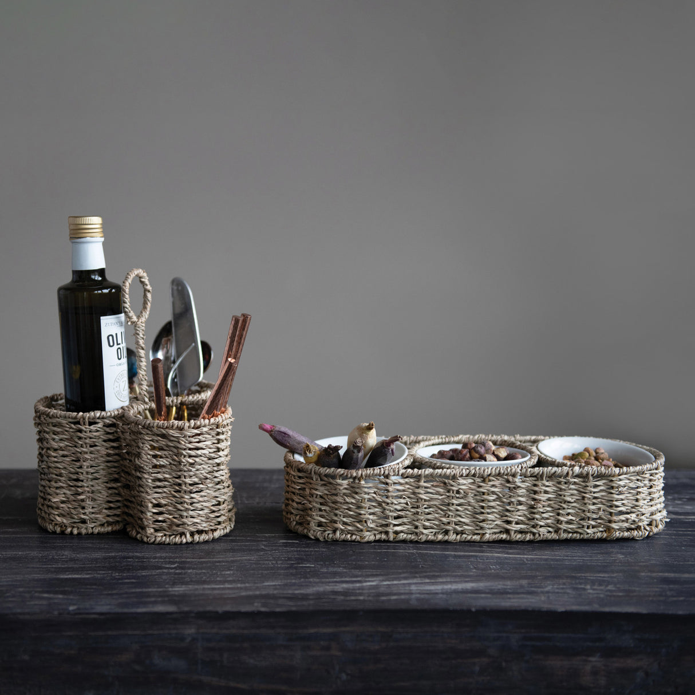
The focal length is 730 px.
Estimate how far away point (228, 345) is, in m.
1.000
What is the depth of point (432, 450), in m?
1.021
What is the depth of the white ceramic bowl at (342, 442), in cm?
105.3
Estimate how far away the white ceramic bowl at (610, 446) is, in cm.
110.1
